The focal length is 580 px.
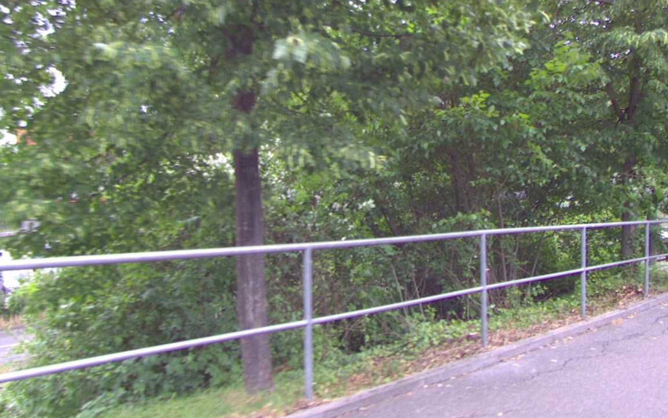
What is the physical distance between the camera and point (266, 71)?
321cm

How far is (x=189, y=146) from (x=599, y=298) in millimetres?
6034

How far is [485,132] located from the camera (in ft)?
24.6

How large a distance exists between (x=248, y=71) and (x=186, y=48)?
0.49 metres

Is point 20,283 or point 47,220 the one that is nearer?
point 47,220

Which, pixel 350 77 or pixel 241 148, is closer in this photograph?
pixel 241 148

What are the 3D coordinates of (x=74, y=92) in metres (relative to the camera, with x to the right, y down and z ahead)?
(-1.84, -0.80, 3.91)

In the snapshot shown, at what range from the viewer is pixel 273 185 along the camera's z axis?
4.87 m

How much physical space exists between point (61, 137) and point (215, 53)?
4.40 feet

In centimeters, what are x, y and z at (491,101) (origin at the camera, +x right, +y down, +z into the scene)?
(215, -142, 815)

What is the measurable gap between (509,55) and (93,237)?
3668 millimetres

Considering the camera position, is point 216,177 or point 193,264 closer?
point 216,177

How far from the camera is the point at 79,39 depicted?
12.0 ft

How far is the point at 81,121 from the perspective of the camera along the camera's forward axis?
3.43 metres

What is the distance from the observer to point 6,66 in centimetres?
334

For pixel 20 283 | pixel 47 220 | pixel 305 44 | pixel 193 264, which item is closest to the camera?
pixel 305 44

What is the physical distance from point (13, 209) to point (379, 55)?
2525mm

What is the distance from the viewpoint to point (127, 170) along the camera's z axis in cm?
471

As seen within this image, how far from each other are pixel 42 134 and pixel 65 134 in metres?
0.29

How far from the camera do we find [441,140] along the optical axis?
771 centimetres

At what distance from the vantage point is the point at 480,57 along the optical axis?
13.8 ft

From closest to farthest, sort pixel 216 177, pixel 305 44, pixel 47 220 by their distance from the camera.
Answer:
1. pixel 305 44
2. pixel 47 220
3. pixel 216 177

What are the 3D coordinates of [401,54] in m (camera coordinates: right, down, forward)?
(0.42, -0.94, 3.66)
